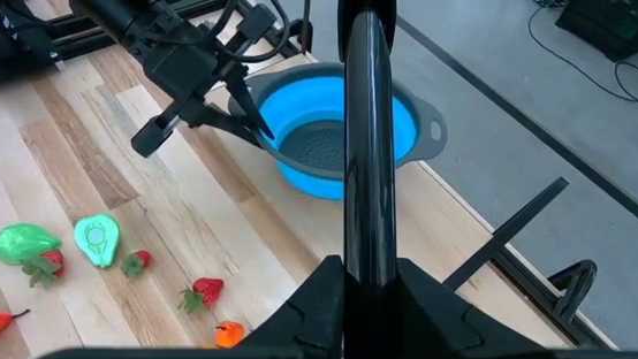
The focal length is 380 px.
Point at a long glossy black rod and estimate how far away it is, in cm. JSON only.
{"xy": [371, 351], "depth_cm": 8.6}
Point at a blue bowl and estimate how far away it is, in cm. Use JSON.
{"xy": [299, 92], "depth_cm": 47.5}
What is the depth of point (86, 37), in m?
0.60
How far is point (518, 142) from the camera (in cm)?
181.1
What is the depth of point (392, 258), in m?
0.09
